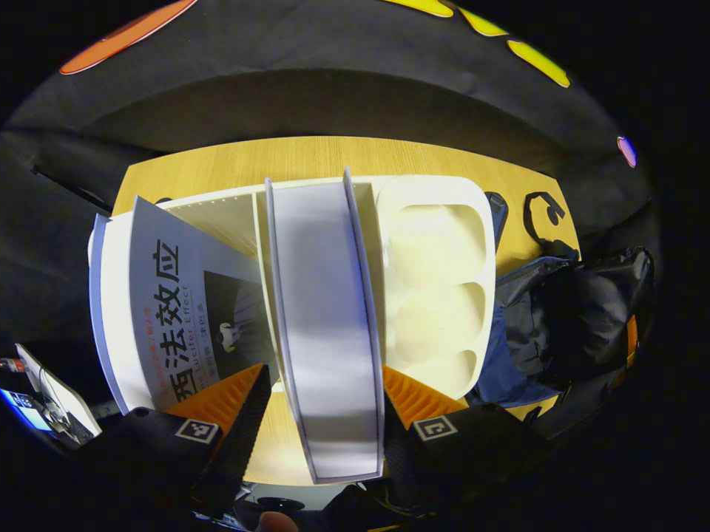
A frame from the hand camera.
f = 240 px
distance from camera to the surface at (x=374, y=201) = 0.141 metres
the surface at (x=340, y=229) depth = 0.107 metres
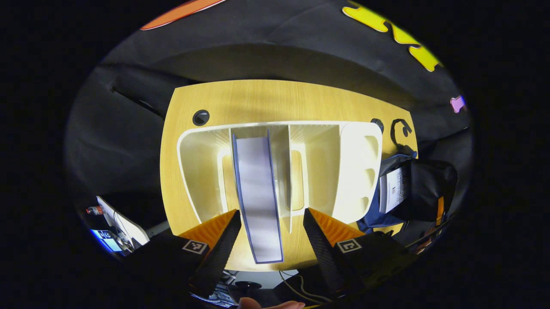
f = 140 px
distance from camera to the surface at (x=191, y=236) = 0.075 metres
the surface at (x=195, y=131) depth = 0.148 metres
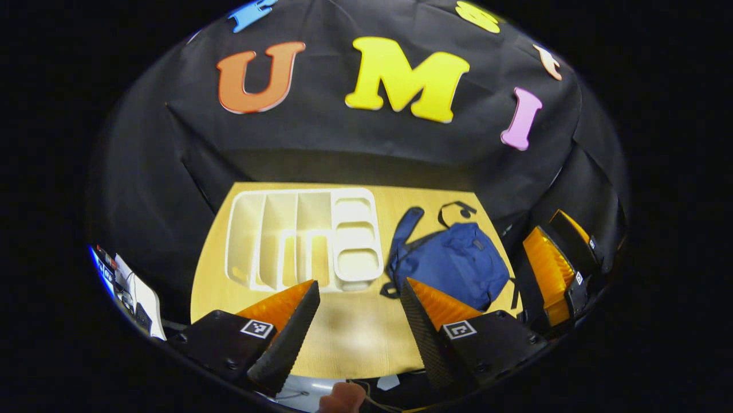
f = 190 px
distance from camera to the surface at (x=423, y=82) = 0.361 metres
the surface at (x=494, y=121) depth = 0.421 metres
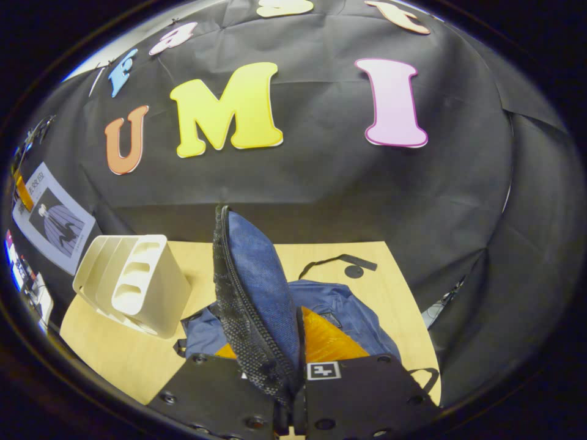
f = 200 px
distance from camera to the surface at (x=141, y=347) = 0.283 metres
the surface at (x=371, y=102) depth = 0.421 metres
